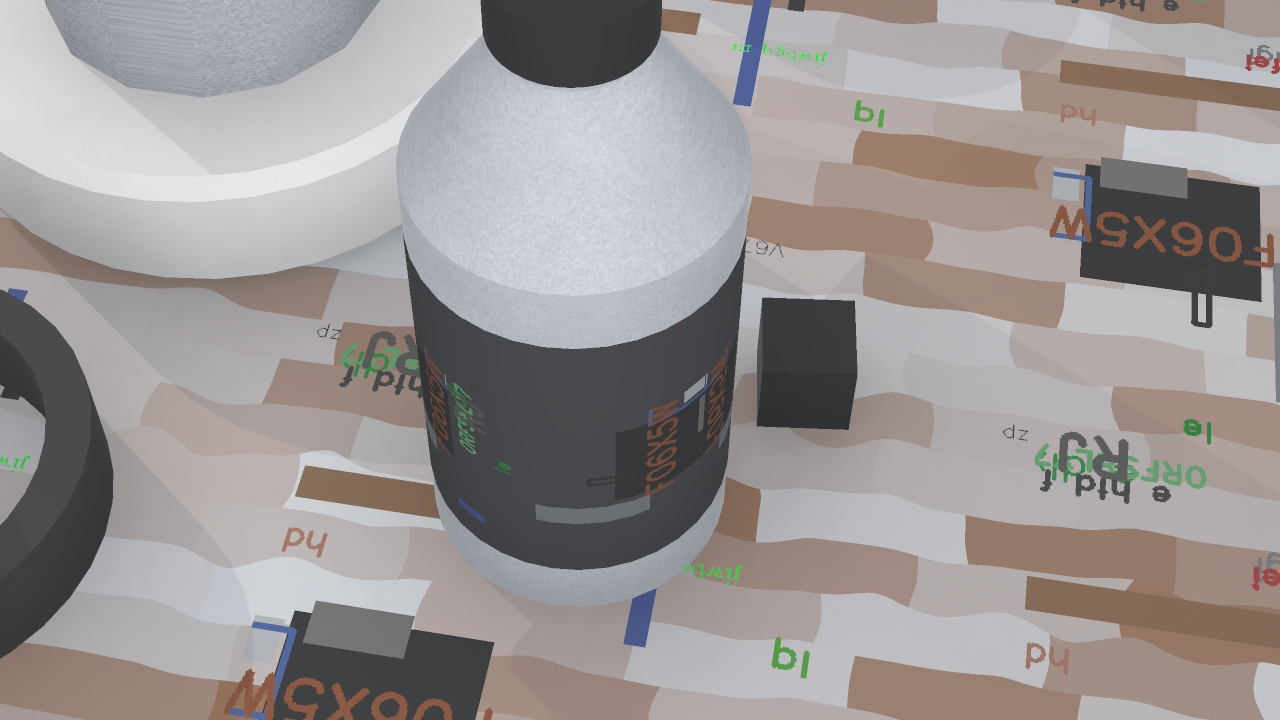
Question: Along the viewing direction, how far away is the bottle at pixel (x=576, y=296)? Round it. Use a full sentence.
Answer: Along the camera's viewing axis, the bottle at pixel (x=576, y=296) is 34cm out.

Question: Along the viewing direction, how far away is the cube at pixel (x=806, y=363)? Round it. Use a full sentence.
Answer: Along the camera's viewing axis, the cube at pixel (x=806, y=363) is 44cm out.

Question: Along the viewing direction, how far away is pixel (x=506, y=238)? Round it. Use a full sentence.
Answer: Along the camera's viewing axis, pixel (x=506, y=238) is 34cm out.

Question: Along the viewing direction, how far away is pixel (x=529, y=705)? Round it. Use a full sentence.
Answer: Along the camera's viewing axis, pixel (x=529, y=705) is 41cm out.

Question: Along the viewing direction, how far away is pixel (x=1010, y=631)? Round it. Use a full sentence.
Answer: Along the camera's viewing axis, pixel (x=1010, y=631) is 42cm out.

